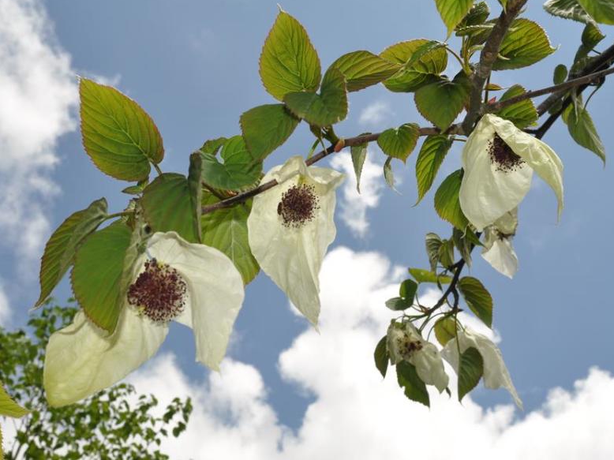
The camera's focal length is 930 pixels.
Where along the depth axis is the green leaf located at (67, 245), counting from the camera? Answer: Roughly 21.1 inches.
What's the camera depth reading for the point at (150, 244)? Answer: Roughly 20.1 inches.
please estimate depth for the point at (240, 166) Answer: Roughly 22.0 inches.
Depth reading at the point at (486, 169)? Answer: Roughly 23.5 inches.
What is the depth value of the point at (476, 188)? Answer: Roughly 23.5 inches.
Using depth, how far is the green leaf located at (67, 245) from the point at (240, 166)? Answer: Roughly 4.4 inches.
